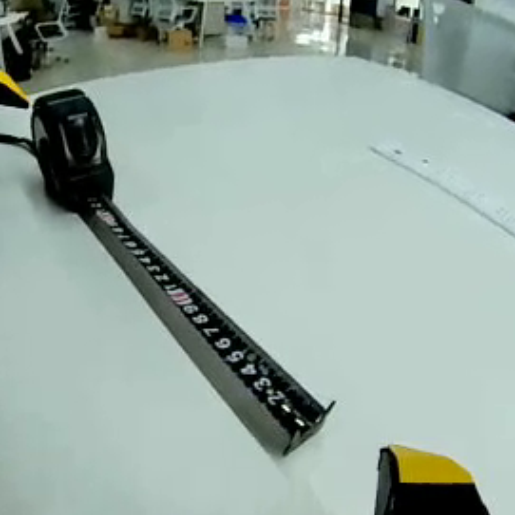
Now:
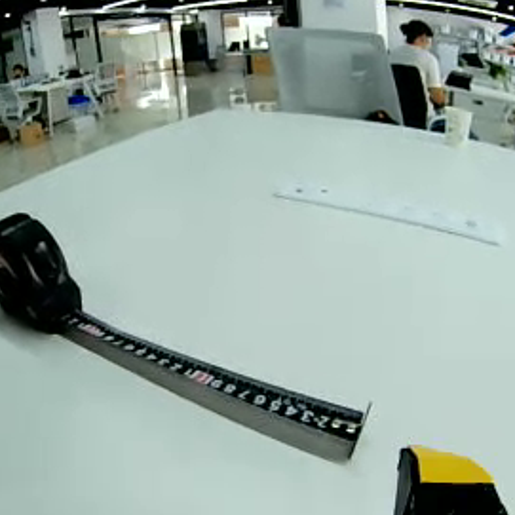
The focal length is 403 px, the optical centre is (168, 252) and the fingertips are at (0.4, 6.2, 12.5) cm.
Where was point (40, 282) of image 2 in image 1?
[71, 157]
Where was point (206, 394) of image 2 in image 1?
[174, 316]
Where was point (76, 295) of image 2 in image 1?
[110, 182]
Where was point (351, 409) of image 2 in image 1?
[313, 399]
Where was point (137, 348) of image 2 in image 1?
[138, 247]
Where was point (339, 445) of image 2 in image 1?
[278, 433]
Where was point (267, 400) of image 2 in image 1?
[230, 346]
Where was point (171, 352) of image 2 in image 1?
[167, 261]
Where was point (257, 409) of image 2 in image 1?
[214, 353]
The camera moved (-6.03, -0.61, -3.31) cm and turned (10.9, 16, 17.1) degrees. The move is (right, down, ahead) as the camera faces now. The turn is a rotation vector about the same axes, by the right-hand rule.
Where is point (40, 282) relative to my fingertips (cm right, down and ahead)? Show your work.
In image 1: (71, 157)
Lens distortion: small
With the camera's turn undone = (71, 157) rotated by (-10.9, -16, -17.1) degrees = (-71, 282)
Parallax in x = -71 - 40 = -111 px
Pixels from centre = -71 - 168 = -239 px
Depth = (focal length * move right - pixels from centre * move ahead) / parallax = (403 * (-6.03) - (-239) * (-3.31)) / (-111) = (-2430.09 - 791.09) / (-111) = -3221.18 / (-111) = 29.0 cm
Right of the camera ≈ -9.5 cm
Down from the camera ≈ 2.2 cm
From the fingertips = (right, down, depth) - fingertips = (-9.5, 2.2, 29.0) - (0.4, 6.2, 12.5) = (-9.9, -4.0, 16.5) cm
Between the fingers? no
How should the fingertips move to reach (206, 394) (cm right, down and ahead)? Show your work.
In image 1: (174, 316)
Lens distortion: small
With the camera's turn undone = (174, 316) rotated by (-10.9, -16, -17.1) degrees = (90, 413)
Parallax in x = 90 - 206 = -116 px
Pixels from centre = 90 - 168 = -78 px
Depth = (focal length * move right - pixels from centre * move ahead) / parallax = (403 * (-6.03) - (-78) * (-3.31)) / (-116) = (-2430.09 - 258.18) / (-116) = -2688.27 / (-116) = 23.2 cm
Right of the camera ≈ 2.3 cm
Down from the camera ≈ 8.5 cm
From the fingertips = (right, down, depth) - fingertips = (2.3, 8.5, 23.2) - (0.4, 6.2, 12.5) = (1.9, 2.3, 10.7) cm
Between the fingers? no
